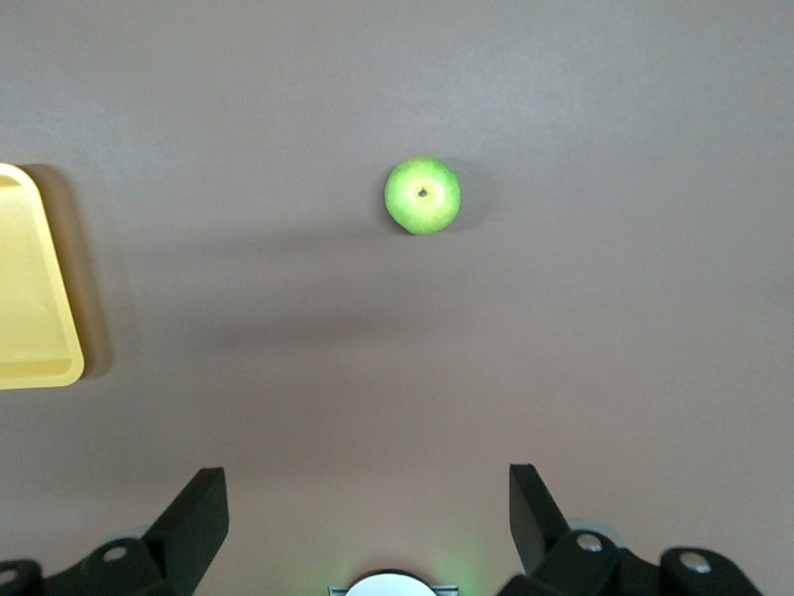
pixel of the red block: Not in view
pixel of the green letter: Not in this picture
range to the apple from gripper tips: 35.2 centimetres
